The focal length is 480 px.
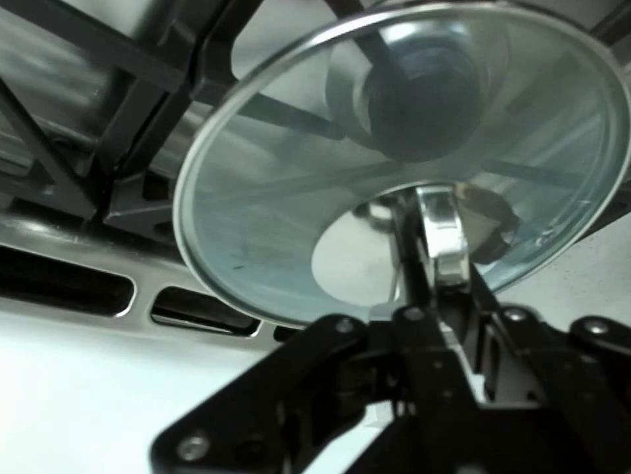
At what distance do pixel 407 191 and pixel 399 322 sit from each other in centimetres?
6.3

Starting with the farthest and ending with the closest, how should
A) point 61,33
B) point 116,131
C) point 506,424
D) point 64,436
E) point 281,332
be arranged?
point 281,332, point 64,436, point 116,131, point 61,33, point 506,424

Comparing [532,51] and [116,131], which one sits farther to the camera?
[116,131]

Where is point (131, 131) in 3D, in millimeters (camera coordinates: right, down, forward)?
(-91, -53, 248)

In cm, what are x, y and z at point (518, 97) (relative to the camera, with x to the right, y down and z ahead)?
(6.5, -4.5, 15.2)

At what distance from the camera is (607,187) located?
191 millimetres

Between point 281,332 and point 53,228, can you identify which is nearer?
point 53,228

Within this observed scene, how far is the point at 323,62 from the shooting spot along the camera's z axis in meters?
0.135

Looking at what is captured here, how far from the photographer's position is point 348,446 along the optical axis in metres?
0.421

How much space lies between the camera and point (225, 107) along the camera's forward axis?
141 millimetres

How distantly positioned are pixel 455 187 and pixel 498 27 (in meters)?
0.058

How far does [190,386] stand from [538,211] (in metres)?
0.266

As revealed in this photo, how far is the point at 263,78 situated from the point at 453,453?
4.16 inches

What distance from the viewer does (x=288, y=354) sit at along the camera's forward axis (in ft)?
0.359

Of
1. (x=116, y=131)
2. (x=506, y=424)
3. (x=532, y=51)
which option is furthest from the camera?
(x=116, y=131)

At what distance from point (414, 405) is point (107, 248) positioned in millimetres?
230

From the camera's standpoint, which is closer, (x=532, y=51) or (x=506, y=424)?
(x=506, y=424)

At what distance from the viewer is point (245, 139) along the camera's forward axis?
15.2 cm

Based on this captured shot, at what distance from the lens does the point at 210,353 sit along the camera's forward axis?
0.351 meters

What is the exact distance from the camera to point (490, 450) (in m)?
0.074

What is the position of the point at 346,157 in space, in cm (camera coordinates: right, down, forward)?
(1.1, -2.7, 16.1)

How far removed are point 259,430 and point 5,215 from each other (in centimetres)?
22.1

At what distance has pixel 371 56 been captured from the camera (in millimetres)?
135
